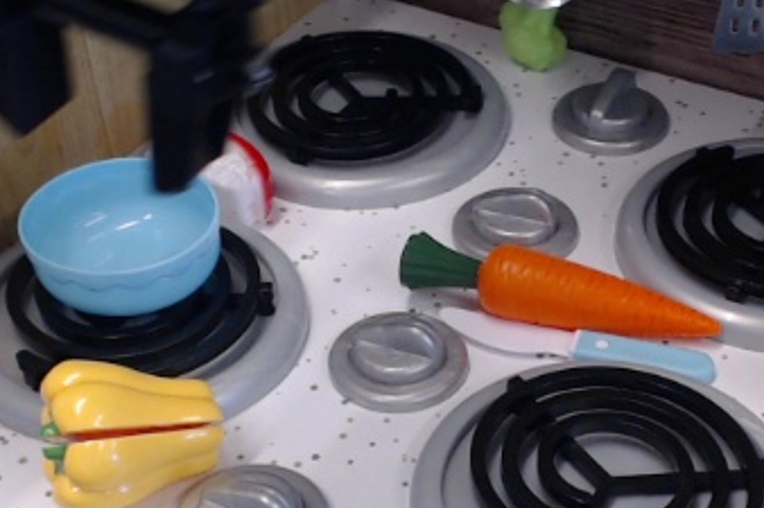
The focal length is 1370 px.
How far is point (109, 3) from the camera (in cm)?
36.8
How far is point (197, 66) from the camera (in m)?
0.358
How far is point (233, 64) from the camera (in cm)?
36.1
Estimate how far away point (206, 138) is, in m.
0.398
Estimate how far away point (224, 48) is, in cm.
36.1
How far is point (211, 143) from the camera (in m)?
0.401
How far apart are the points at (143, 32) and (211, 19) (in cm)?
2.2
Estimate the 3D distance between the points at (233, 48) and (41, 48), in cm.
7.9
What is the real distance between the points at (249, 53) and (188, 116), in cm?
2.4
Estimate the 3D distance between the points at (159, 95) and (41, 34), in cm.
6.1
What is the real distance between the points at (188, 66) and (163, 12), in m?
0.024
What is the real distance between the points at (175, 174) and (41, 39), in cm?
6.3
